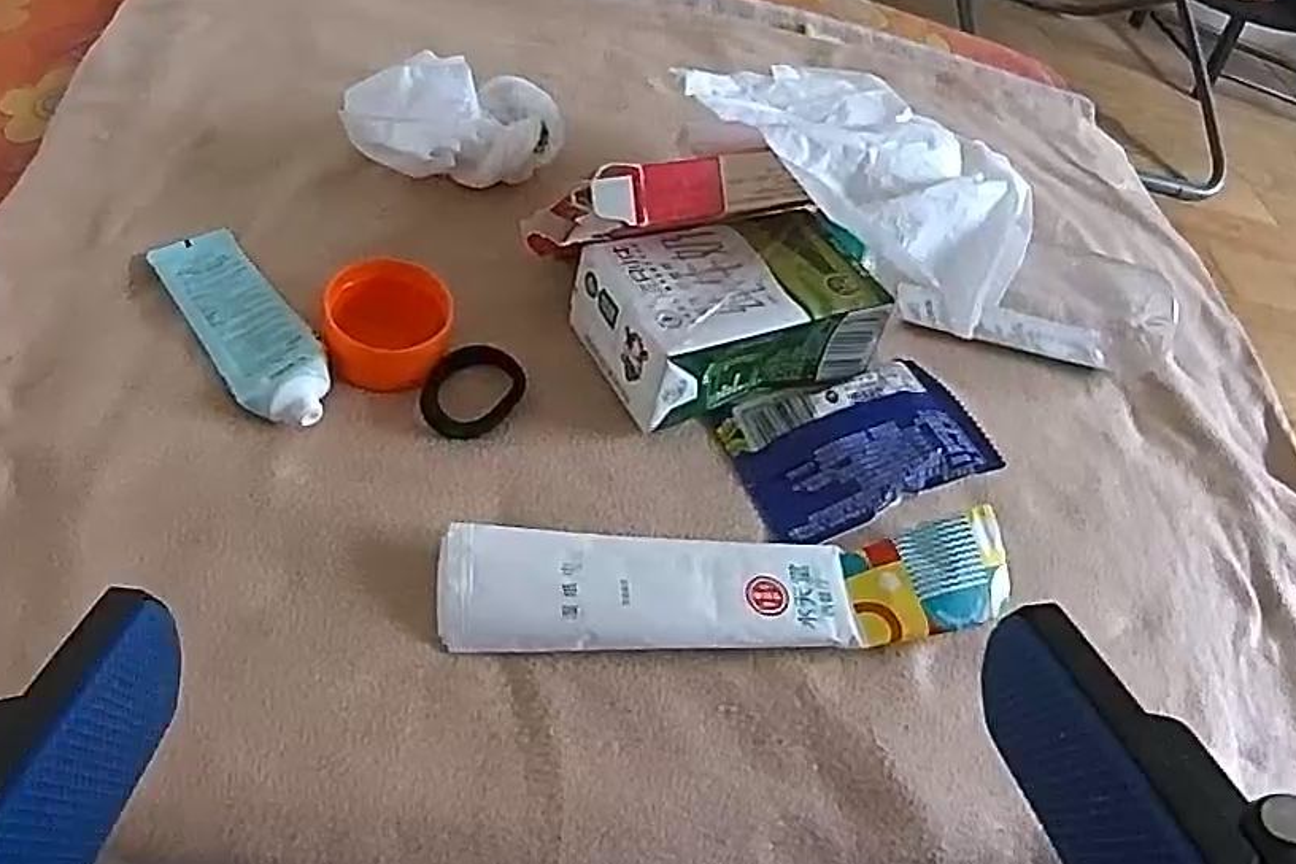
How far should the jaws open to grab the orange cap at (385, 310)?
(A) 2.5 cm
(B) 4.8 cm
(B)
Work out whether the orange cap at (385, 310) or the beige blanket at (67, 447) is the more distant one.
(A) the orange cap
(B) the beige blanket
(A)
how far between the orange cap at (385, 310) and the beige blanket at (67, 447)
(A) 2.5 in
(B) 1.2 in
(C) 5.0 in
(C)
